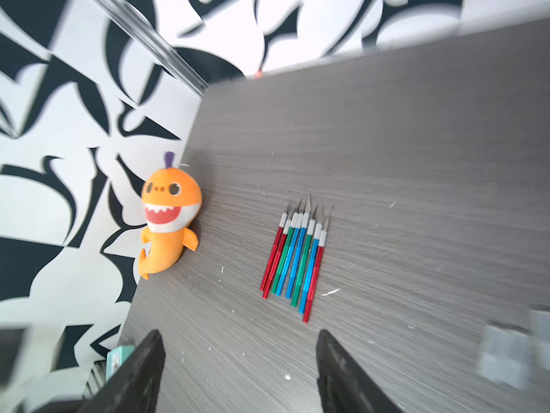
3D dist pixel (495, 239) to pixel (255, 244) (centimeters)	28.0
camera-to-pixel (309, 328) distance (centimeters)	30.9
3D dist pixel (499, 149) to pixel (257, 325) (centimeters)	34.6
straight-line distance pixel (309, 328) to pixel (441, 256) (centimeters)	16.8
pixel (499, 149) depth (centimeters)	27.3
